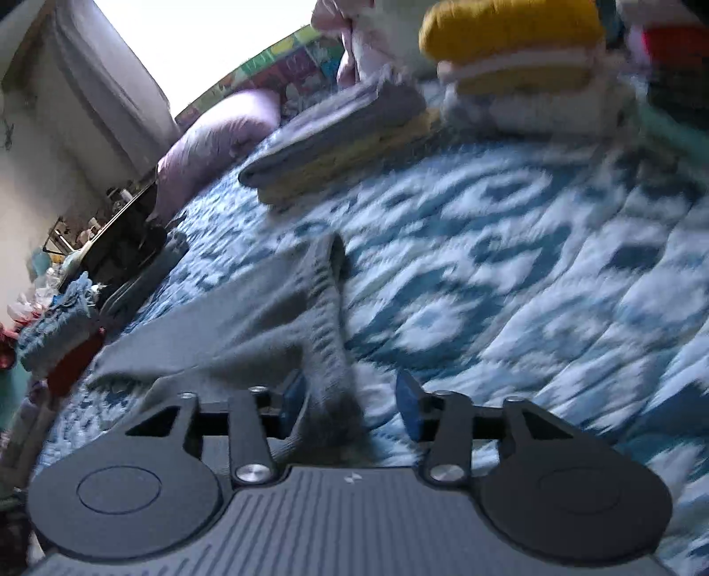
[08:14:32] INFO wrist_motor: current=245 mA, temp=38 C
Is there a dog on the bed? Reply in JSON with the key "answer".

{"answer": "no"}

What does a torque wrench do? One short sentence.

It tightens a bolt or nut to a set torque.

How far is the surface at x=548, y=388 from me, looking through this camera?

11.9 cm

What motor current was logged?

245 mA

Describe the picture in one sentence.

An open gripper faces a bed with a blue and white patterned cover, a grey garment laid on it, and stacks of folded cloth and a pillow further back.

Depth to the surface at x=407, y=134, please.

38.4 cm

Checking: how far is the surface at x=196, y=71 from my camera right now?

134.7 cm

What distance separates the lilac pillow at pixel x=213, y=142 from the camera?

111.9 cm

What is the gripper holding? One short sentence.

The gripper is open and isn't holding anything.

